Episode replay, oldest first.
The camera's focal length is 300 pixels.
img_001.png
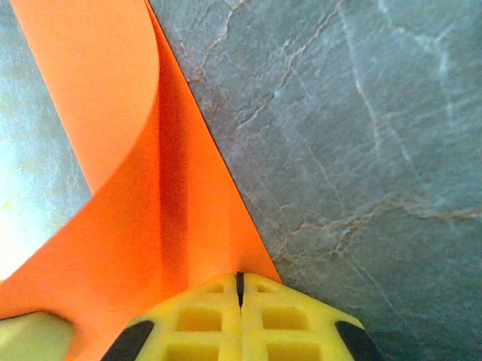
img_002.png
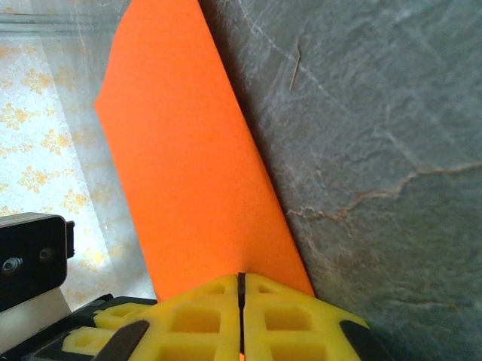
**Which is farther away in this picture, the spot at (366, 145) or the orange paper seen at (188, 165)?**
the orange paper seen at (188, 165)

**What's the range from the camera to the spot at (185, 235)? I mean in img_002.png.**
12.0 cm

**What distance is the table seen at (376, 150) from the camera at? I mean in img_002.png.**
5.0 cm

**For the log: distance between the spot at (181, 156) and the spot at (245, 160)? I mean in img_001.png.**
2.6 cm

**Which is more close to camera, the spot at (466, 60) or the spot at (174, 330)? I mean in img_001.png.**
the spot at (466, 60)

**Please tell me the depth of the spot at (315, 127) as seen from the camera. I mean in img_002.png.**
6.0 cm

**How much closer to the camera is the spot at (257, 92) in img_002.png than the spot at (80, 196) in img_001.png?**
11.3 cm

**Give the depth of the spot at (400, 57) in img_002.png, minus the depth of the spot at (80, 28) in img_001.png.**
-7.0 cm

